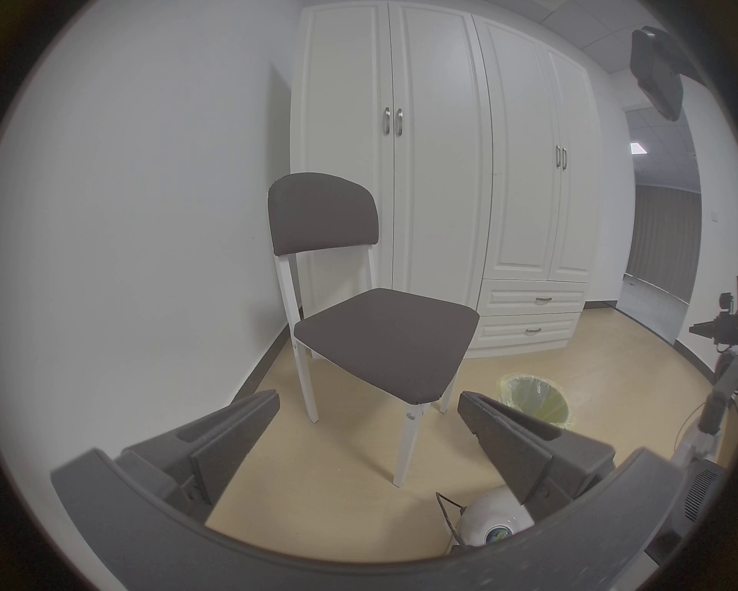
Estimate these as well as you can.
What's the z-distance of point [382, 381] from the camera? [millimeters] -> 305
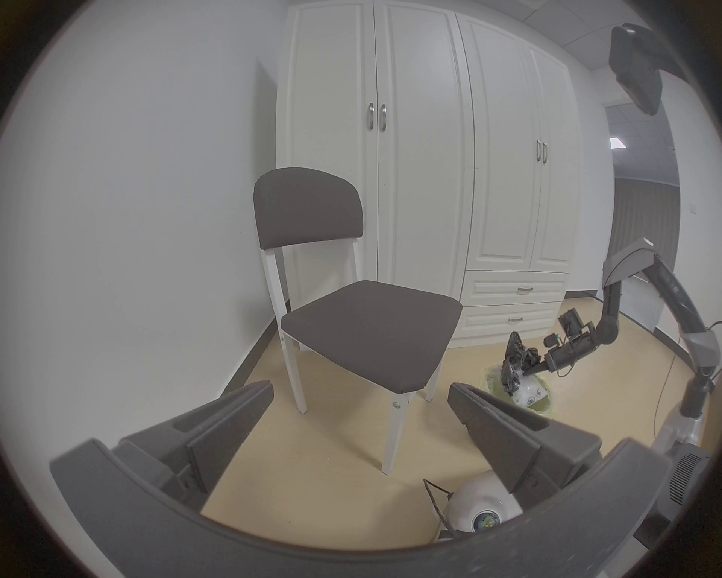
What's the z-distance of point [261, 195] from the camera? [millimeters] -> 378
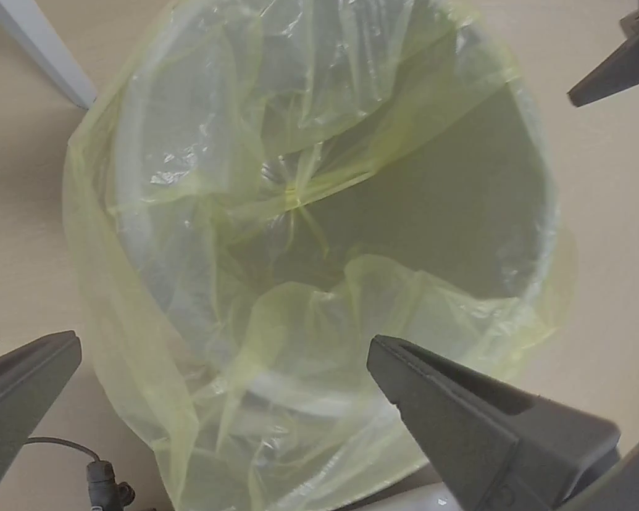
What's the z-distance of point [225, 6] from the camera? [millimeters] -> 113
